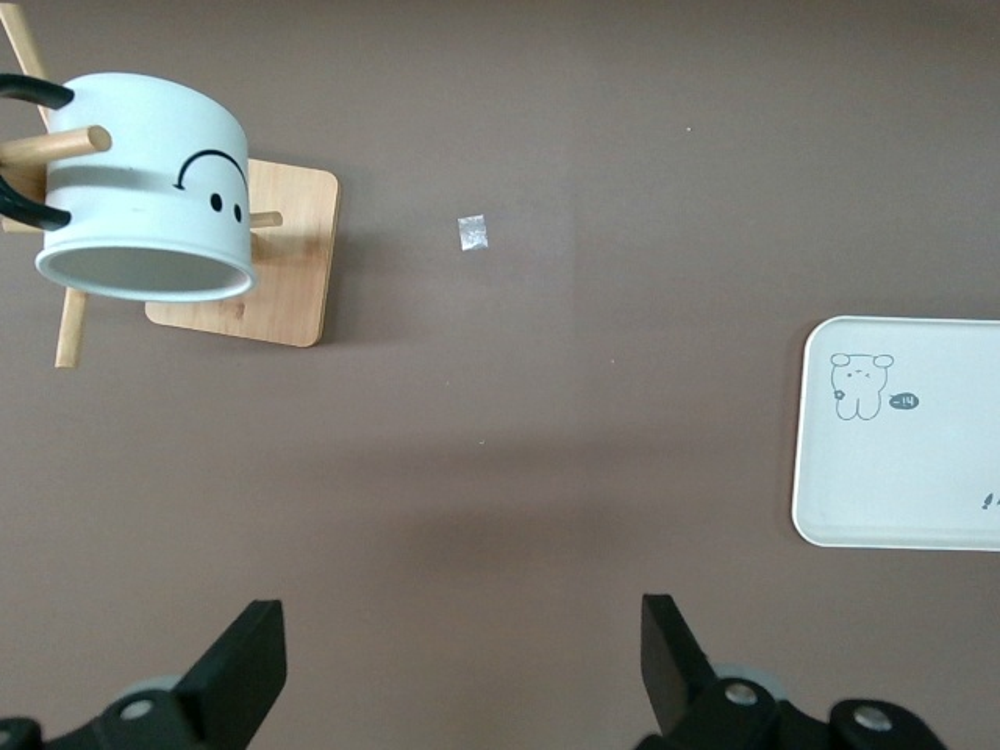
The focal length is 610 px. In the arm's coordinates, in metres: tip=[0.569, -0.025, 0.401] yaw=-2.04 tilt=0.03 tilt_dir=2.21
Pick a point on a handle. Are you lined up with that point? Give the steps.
Handle: pixel (39, 92)
Spot straight below the gripper: (499, 399)
Offset right in the image ~ -0.187 m
Offset up in the image ~ 0.179 m
Image right, in the arm's axes = (cos(yaw), sin(yaw)) = (cos(-2.04), sin(-2.04)) = (-0.452, -0.892)
Image up, in the arm's axes = (-sin(yaw), cos(yaw)) = (0.892, -0.452)
Move = offset right * image right + offset up * image up = -0.187 * (-0.452, -0.892) + 0.179 * (0.892, -0.452) = (0.244, 0.086) m
Goal = tip + move = (0.569, -0.025) + (0.244, 0.086) = (0.813, 0.061) m
Length of the move = sqrt(0.244**2 + 0.086**2) = 0.259 m
Lined up (within 0.02 m)? 0.259 >= 0.02, so no
